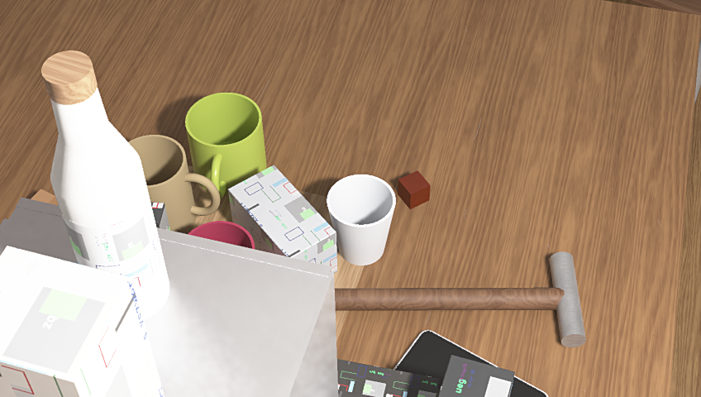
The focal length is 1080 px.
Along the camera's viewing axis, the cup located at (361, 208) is 1.26 metres out.
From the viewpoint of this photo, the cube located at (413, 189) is 1.28 metres away.
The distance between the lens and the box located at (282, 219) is 1.20 metres.
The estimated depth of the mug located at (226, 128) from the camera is 1.35 metres.
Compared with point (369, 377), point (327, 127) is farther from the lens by 0.32 metres.
